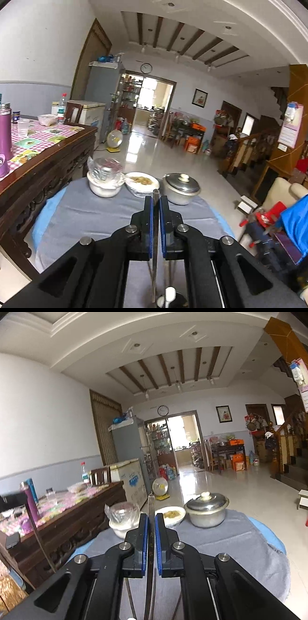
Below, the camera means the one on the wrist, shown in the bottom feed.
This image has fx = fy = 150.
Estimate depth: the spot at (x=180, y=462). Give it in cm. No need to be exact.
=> About 526 cm
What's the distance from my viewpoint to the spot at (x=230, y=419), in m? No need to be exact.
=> About 4.21 m
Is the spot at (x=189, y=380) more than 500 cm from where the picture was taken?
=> No
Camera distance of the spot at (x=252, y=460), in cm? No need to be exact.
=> About 388 cm
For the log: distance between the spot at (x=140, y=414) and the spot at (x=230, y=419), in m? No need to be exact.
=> About 3.10 m
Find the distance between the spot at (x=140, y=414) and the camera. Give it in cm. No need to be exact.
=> About 483 cm
